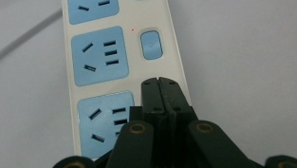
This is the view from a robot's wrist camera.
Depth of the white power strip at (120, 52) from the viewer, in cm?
About 12.7 centimetres from the camera.
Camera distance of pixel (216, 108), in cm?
Its depth is about 14.4 centimetres.
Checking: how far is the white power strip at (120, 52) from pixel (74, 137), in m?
0.057 metres or so.
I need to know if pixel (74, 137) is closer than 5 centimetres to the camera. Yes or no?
no
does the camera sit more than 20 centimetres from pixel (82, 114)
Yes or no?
no
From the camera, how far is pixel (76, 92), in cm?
About 12.5 centimetres from the camera.
